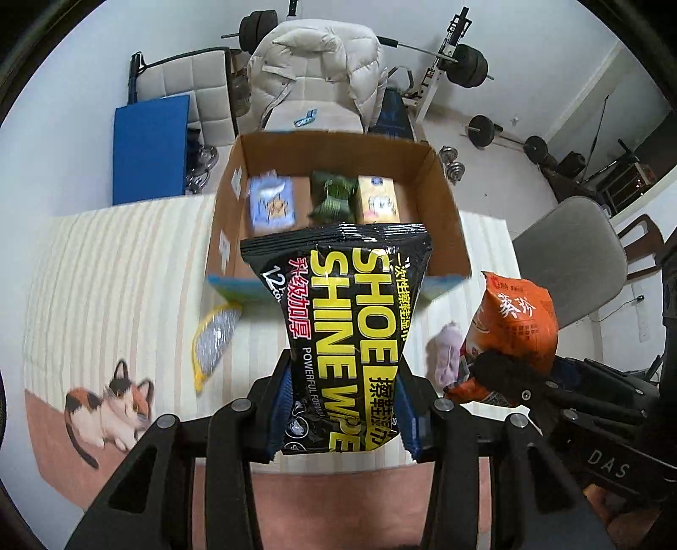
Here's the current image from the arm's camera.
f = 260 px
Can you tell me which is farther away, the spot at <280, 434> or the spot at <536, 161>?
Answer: The spot at <536, 161>
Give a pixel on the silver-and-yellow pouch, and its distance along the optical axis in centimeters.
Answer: <214, 339>, 31 centimeters
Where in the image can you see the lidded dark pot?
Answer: Not visible
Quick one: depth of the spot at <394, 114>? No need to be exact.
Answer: 133 centimeters
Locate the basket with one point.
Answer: No basket in this image
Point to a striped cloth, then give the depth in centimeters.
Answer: <119, 271>, 34 centimeters
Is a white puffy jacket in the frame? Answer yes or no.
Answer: Yes
